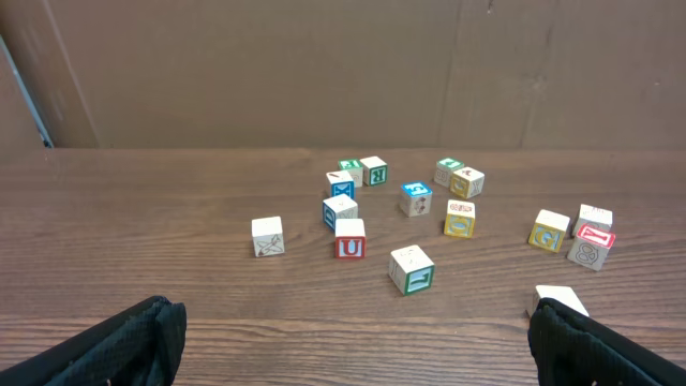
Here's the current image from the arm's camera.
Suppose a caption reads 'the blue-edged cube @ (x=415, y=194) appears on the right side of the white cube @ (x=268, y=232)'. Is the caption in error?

no

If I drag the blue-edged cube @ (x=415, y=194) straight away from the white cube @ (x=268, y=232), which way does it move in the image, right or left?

right

